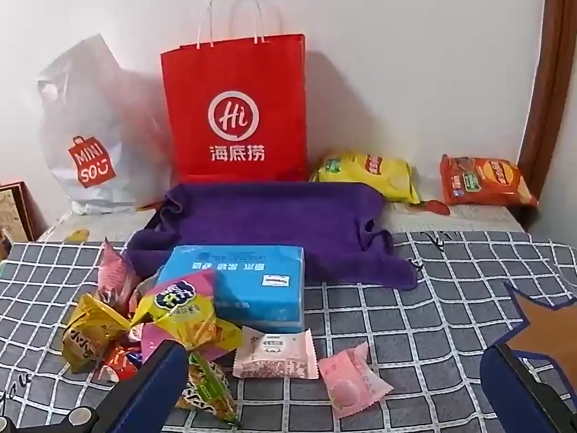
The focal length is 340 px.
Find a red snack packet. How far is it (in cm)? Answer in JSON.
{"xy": [490, 181], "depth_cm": 59.7}
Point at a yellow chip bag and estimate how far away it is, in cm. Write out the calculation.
Position in the image: (388, 176)
Endpoints: (319, 167), (413, 183)
Apparent size = sqrt((413 - 319)^2 + (183 - 167)^2) = 95 px
True size: about 16.6 cm
Depth = focal length * true size / apparent size = 340 * 16.6 / 95 = 59.4 cm
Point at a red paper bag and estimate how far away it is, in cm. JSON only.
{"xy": [236, 101], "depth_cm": 48.2}
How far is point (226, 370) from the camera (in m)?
0.302
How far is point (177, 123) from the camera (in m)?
0.499
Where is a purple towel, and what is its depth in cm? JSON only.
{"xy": [329, 219], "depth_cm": 52.1}
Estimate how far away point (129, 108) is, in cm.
47.1
